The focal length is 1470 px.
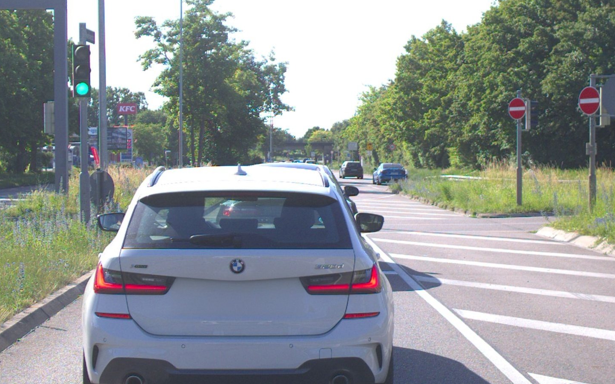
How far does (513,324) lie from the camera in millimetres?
13499

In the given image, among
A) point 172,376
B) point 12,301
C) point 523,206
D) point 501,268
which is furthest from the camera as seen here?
point 523,206

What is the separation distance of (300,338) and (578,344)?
5.02 m

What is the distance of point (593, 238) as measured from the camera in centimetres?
2695

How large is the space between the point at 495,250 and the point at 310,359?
56.5 feet

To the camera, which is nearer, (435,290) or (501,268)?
(435,290)

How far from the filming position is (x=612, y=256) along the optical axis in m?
23.0

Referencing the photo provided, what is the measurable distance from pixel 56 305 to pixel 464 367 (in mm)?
4867

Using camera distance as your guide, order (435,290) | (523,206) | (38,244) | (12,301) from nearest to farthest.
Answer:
(12,301) < (435,290) < (38,244) < (523,206)

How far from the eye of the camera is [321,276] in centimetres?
767

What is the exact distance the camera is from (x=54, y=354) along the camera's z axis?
36.7ft

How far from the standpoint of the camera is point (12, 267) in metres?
15.6

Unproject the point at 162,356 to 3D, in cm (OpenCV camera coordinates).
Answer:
(-76, 85, 764)

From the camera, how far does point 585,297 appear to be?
16338mm

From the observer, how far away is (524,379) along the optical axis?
33.2 feet

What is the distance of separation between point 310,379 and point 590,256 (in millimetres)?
16116

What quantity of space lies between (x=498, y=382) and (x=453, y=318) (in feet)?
12.8

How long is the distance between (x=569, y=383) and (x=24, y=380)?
3.71 meters

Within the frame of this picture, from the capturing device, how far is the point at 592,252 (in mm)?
24173

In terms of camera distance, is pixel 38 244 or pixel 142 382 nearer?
pixel 142 382

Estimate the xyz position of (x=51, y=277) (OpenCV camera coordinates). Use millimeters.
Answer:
(-2674, 887, 15314)

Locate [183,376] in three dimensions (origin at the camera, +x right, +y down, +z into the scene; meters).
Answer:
(-0.64, 0.95, 7.59)

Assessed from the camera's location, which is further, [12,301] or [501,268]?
[501,268]
